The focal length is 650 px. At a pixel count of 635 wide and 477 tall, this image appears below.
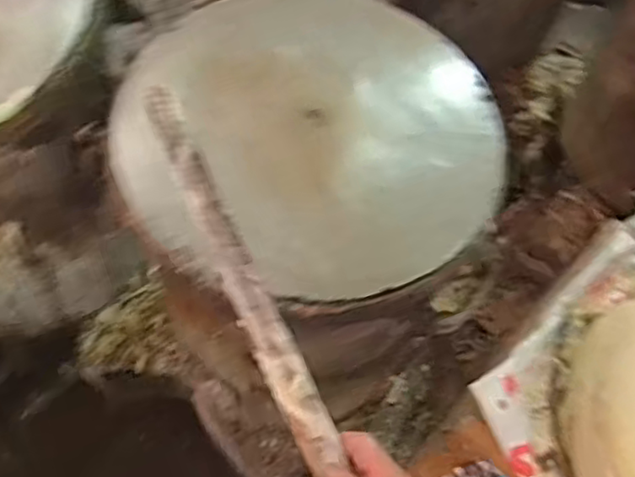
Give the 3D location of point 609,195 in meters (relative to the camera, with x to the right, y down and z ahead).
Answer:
(0.546, -0.081, 1.223)

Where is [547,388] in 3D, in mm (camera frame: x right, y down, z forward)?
(260, 169, 734)

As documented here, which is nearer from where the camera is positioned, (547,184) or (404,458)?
(404,458)

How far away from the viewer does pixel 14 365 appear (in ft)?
4.15

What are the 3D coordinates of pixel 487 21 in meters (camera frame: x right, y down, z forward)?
(0.321, -0.408, 1.235)

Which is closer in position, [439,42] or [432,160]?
[432,160]

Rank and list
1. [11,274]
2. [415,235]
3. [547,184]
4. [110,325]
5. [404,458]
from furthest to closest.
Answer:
[547,184] > [404,458] > [110,325] > [11,274] > [415,235]

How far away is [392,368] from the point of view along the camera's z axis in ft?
4.04

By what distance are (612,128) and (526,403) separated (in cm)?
64.1

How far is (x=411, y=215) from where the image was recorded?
1.989 feet

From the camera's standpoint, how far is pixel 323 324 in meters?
0.74

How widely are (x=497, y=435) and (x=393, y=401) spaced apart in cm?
52.2

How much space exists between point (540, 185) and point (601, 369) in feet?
2.74

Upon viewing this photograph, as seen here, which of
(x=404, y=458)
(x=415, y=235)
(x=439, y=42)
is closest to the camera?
(x=415, y=235)

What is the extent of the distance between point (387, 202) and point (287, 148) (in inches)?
4.25

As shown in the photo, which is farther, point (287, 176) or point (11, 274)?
point (11, 274)

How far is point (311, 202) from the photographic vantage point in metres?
0.61

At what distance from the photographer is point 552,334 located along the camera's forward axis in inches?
30.16

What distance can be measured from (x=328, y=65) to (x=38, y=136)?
30.1 cm

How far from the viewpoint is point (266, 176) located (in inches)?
24.03

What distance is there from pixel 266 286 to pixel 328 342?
0.20 metres

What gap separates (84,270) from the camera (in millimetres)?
956

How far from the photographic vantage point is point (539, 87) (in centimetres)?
135.8
